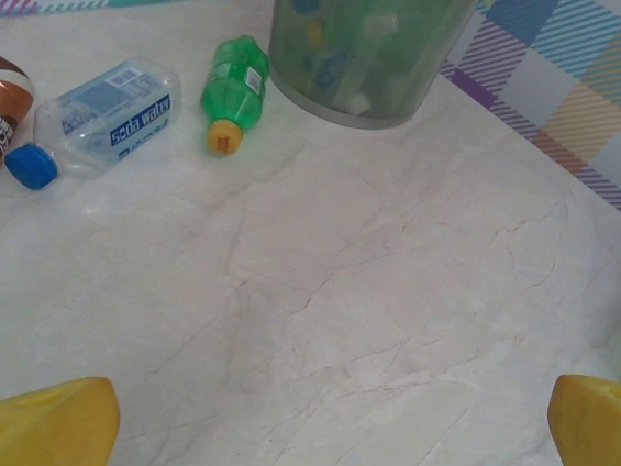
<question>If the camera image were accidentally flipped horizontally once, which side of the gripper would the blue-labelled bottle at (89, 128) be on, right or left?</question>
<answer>Right</answer>
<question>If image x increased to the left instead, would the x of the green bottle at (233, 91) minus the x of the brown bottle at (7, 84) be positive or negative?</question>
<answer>Negative</answer>
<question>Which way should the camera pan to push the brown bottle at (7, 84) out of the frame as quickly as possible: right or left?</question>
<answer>Right</answer>
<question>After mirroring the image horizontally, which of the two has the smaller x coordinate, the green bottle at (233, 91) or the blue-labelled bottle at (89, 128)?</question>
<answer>The green bottle</answer>
